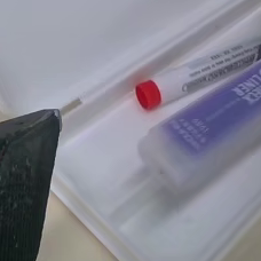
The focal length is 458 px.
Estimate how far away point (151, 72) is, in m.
0.23
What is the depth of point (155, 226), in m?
0.18
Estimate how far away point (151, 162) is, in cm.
17.9
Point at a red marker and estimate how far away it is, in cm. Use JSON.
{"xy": [201, 73], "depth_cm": 23.6}
